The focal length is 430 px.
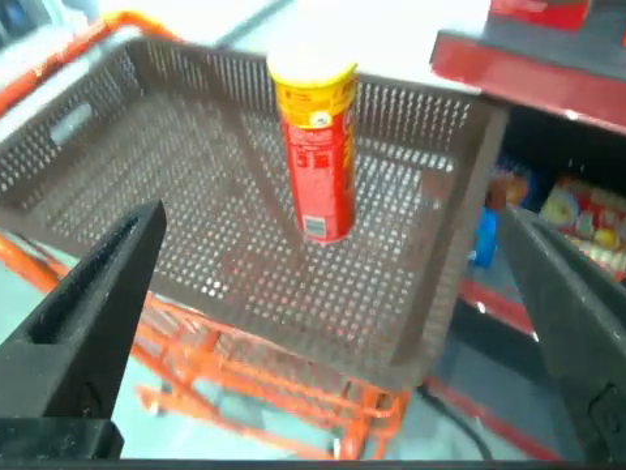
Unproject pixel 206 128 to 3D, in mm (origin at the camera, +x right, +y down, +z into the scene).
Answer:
(-141, -142, 568)

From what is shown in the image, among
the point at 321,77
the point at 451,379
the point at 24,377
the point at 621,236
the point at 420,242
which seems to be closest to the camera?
the point at 24,377

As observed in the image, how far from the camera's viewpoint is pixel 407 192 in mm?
491

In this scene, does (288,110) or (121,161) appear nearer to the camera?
(288,110)

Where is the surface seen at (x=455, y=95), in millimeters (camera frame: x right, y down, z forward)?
(155, -151, 475)

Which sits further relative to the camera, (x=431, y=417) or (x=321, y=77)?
(x=431, y=417)

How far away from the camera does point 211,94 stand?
565 millimetres

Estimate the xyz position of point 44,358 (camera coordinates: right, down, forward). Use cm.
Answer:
(-4.7, 2.2, 7.4)

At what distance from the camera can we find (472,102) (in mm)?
473

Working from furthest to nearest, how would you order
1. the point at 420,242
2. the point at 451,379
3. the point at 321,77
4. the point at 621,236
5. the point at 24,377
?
the point at 451,379 → the point at 621,236 → the point at 420,242 → the point at 321,77 → the point at 24,377

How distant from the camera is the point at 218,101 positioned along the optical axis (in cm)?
56.8

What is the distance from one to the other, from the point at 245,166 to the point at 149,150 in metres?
0.134

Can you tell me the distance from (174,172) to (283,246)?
179 mm

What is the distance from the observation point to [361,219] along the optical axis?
0.480 meters

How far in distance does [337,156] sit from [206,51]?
29.2 cm

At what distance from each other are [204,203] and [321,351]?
253 mm

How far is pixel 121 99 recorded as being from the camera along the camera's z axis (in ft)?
1.870

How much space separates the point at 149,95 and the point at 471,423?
918mm

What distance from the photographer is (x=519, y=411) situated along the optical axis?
0.869m

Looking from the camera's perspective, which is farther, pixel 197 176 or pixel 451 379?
pixel 451 379

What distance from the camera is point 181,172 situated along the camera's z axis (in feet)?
1.743

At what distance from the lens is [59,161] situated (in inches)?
20.08

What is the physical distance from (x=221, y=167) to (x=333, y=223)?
0.183 metres
